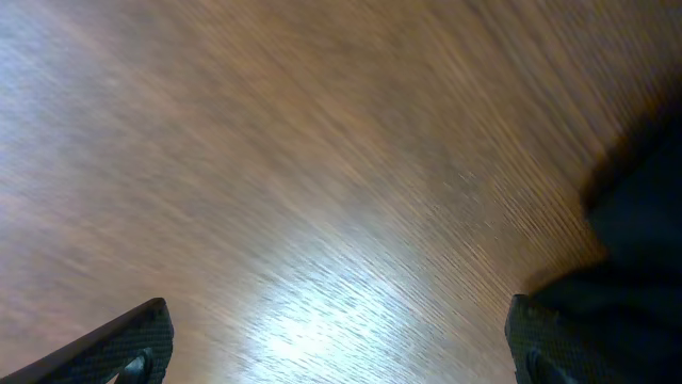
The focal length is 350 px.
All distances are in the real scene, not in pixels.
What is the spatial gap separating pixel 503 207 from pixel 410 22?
0.098 meters

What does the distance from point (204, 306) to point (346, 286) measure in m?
0.073

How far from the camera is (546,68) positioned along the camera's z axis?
0.143m

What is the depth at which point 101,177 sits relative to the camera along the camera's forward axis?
140 millimetres

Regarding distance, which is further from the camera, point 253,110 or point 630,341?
point 630,341

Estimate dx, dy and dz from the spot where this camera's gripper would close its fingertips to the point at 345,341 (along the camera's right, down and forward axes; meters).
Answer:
(0.003, 0.051, 0.101)

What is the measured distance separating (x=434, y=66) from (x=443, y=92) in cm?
1.1

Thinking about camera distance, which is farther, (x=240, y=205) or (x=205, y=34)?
(x=240, y=205)

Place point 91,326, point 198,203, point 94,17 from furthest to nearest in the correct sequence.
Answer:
point 91,326, point 198,203, point 94,17

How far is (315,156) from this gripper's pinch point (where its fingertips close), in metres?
0.072

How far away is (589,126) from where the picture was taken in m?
0.156

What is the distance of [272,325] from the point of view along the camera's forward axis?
18.4cm

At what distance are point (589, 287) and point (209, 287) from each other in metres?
0.203

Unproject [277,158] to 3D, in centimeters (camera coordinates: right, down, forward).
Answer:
(-2.7, -1.4, 14.5)

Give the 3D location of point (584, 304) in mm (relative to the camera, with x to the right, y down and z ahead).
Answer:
(135, 62, 191)

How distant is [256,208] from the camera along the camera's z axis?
0.154m

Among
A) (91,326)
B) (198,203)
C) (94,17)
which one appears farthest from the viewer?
(91,326)

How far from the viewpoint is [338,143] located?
0.146 m

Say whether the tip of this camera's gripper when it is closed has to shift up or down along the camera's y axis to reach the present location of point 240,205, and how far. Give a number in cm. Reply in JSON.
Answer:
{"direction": "up", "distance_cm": 2.8}

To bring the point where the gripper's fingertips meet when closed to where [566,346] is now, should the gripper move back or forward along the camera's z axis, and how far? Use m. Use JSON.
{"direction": "back", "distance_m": 0.024}

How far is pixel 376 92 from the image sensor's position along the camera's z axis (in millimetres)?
139

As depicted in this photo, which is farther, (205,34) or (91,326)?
(91,326)

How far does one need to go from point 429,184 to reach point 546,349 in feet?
0.299

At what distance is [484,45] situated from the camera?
5.35 inches

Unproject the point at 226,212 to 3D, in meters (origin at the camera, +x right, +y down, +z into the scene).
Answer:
(-0.051, 0.009, 0.153)

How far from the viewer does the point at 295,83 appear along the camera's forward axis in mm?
133

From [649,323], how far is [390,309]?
0.445 feet
